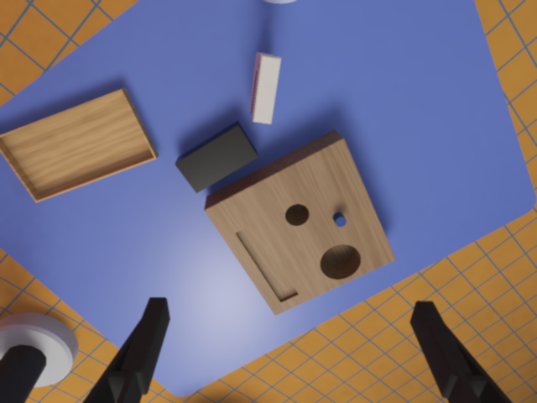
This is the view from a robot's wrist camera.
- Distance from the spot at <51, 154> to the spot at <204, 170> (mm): 133
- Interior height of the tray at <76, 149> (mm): 9
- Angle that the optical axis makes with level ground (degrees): 65
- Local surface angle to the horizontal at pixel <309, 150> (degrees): 89
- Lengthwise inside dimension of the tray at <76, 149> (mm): 112
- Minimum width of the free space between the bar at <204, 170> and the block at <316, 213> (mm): 13
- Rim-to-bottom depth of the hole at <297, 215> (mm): 26
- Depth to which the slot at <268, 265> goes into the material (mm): 5
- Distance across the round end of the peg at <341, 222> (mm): 10
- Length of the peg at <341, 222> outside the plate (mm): 10
